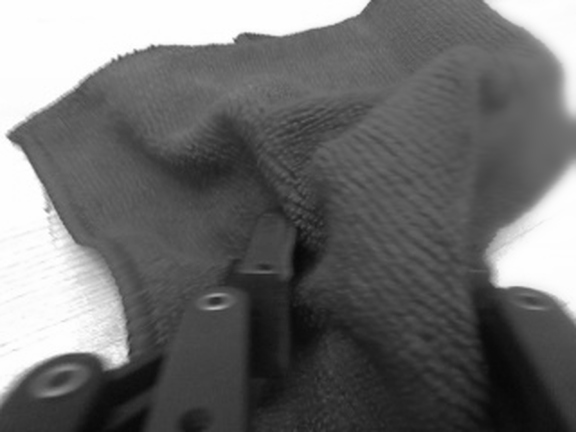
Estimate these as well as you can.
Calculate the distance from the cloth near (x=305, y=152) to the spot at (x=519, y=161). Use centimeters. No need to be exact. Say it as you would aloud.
six centimetres
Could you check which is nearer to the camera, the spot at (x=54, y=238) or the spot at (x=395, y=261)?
the spot at (x=395, y=261)
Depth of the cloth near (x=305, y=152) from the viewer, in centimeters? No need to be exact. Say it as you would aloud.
ten centimetres
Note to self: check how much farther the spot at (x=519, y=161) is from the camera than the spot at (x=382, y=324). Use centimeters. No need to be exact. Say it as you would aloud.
three centimetres
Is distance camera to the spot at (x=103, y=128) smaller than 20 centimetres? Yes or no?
yes
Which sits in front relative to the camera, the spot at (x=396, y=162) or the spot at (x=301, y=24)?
the spot at (x=396, y=162)
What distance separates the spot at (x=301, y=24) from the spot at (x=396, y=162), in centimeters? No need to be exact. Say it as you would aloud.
thirteen centimetres
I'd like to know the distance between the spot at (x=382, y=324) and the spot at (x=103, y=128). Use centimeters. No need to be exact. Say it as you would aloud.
eleven centimetres
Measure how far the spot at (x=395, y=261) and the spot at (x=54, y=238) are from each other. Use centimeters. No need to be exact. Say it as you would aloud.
ten centimetres
